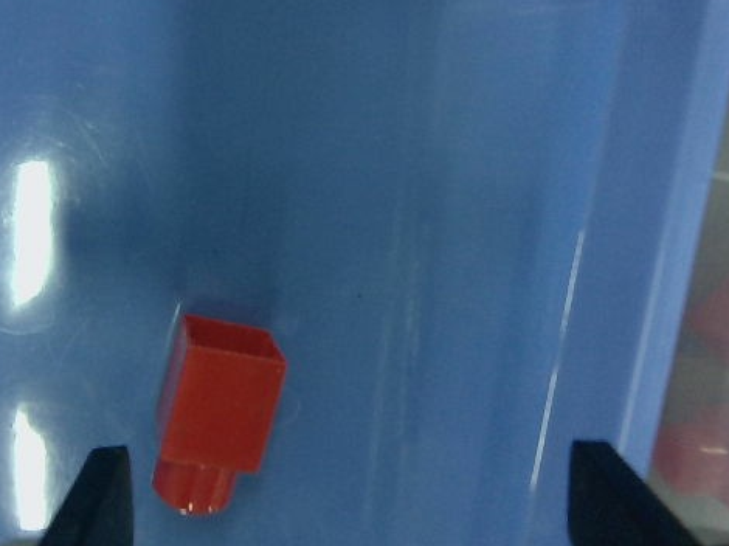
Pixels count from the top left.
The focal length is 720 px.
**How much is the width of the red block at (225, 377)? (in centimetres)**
3.5 cm

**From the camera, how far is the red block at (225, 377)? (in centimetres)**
21.2 cm

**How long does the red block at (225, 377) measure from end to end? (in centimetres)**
5.9 cm

